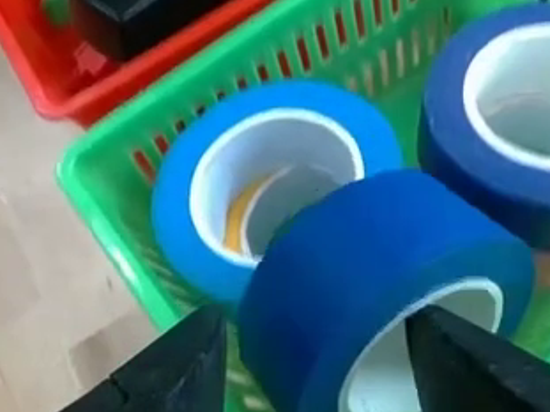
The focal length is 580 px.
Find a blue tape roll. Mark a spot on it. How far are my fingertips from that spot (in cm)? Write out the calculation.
Where the fingertips would meet: pixel (327, 324), depth ≈ 10.9 cm
Blue tape roll: pixel (294, 122), depth ≈ 14.4 cm
Forward = object depth - fingertip depth = 14.4 - 10.9 = 3.5 cm
Right of the fingertips ≈ -0.5 cm
Down from the fingertips ≈ -4.5 cm
Total distance = √(forward² + right² + down²) = √(3.5² + (-0.5)² + (-4.5)²) = 5.7 cm
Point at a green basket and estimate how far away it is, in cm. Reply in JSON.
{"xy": [358, 29], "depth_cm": 17.8}
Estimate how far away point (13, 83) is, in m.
0.24
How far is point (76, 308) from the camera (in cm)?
18.9
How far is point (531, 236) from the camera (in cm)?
13.6
